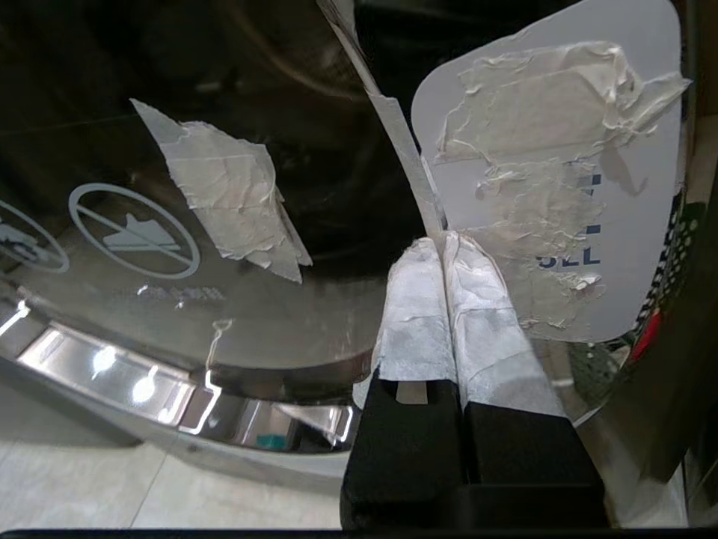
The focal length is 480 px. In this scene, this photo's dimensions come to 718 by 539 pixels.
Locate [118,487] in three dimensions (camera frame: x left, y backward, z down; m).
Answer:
(0.372, -0.791, 0.339)

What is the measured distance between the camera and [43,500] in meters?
0.822

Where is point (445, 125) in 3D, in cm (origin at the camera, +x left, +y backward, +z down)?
(-2.9, -16.1, -4.8)

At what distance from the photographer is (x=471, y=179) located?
0.562ft

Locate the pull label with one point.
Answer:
[565,171]

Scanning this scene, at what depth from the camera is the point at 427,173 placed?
0.570ft

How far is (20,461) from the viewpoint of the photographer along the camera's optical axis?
88.9cm

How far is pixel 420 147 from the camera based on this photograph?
16.9 cm

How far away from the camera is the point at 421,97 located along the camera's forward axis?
15.3 cm

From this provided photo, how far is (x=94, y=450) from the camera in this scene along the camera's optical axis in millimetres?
852

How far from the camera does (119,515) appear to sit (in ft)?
2.496
